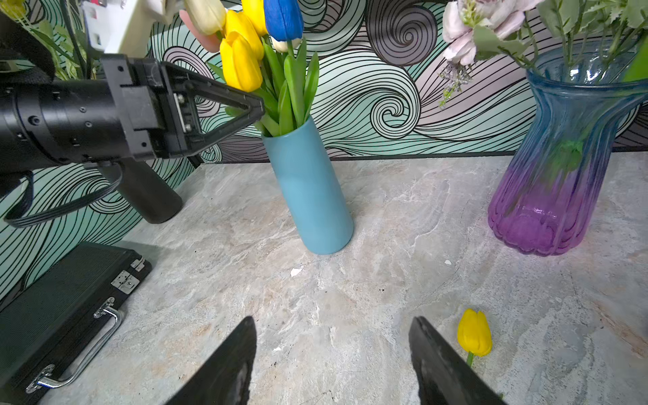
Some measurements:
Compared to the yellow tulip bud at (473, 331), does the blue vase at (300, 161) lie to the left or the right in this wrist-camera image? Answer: Left
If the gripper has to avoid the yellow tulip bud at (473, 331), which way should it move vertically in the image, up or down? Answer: Up
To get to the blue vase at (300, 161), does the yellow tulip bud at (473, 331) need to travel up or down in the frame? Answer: Up
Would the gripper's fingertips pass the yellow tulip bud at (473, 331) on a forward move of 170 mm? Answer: Yes
